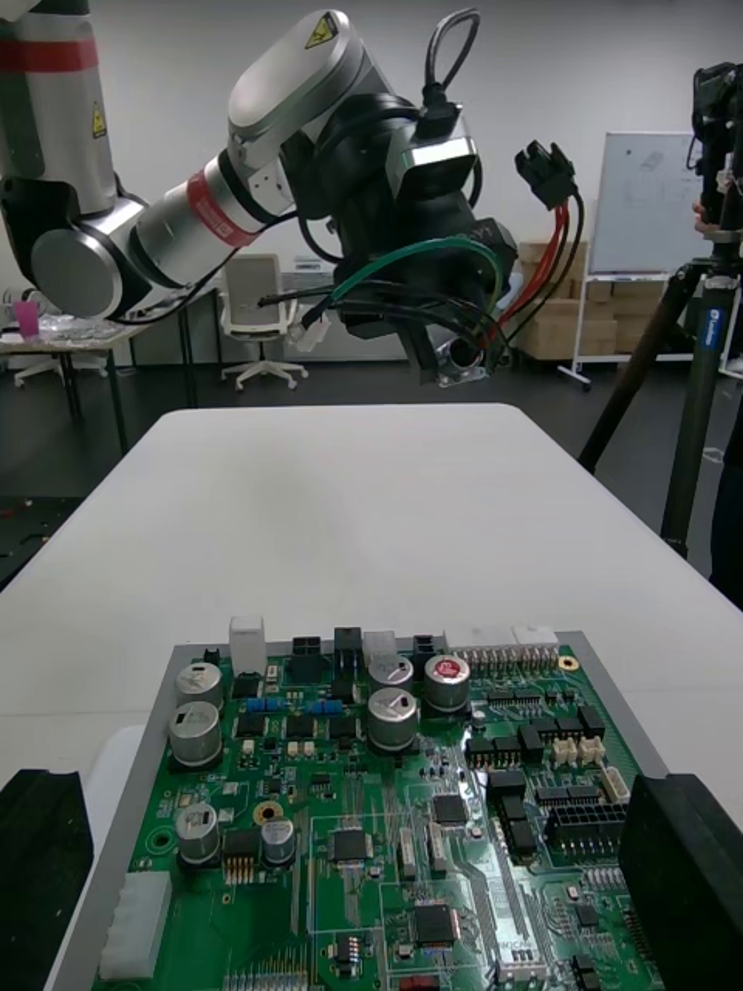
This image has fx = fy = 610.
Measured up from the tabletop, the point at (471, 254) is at 30.9 cm.
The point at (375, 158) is 36.6 cm above the tabletop.
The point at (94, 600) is 0.0 cm above the tabletop.
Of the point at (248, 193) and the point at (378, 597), the point at (378, 597) is lower.
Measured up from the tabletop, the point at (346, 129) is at 38.4 cm.
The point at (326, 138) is 38.1 cm above the tabletop.
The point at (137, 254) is 30.8 cm above the tabletop.
